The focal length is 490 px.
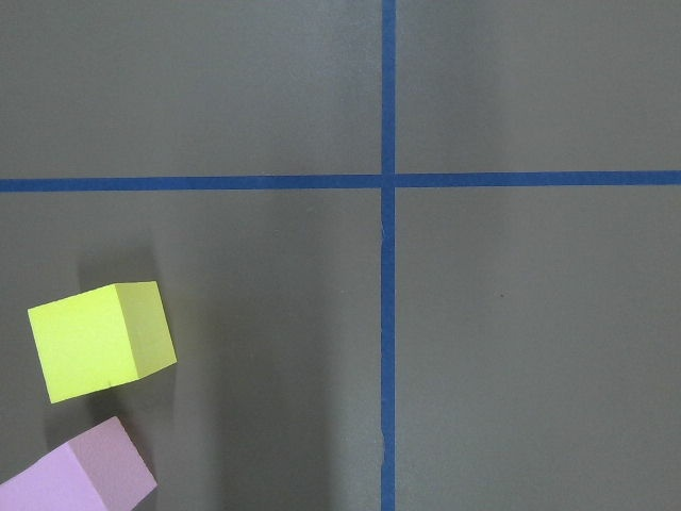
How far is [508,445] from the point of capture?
0.348 metres

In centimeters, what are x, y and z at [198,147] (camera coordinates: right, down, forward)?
(-10.7, -8.0, 37.1)

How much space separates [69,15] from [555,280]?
1.376 feet

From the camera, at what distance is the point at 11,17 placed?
1.263 feet

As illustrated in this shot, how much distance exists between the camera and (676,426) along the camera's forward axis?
34.0 centimetres

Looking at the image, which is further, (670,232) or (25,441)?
(25,441)

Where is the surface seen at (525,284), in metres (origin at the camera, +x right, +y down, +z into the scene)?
(0.131, 0.022, 0.350)

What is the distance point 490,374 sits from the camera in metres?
0.350

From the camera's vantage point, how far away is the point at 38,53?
0.382 meters

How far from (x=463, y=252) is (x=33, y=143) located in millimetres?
339

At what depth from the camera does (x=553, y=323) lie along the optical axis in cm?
34.8

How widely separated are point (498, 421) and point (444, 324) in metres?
0.078

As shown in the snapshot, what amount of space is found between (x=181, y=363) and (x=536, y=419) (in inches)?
10.27

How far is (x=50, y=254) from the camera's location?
14.84 inches

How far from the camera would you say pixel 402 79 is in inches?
14.20

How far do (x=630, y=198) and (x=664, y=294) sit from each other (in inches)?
2.80

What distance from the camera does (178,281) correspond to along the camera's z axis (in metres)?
0.369

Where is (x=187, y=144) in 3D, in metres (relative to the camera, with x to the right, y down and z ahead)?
(-0.116, -0.083, 0.371)

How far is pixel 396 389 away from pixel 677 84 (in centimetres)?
29.4

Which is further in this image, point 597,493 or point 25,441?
point 25,441

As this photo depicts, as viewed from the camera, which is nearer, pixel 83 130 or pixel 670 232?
pixel 670 232
